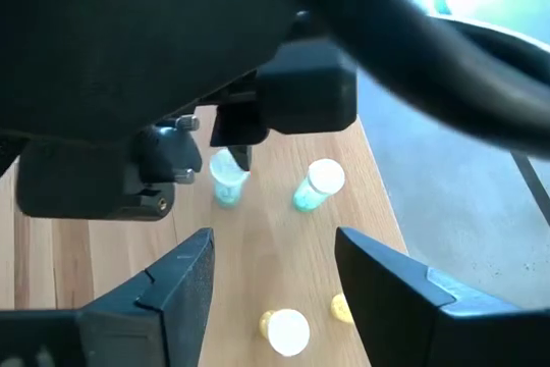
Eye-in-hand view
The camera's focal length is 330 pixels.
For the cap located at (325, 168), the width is 1.1 inches.
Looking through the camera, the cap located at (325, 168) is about 9.6 inches away.
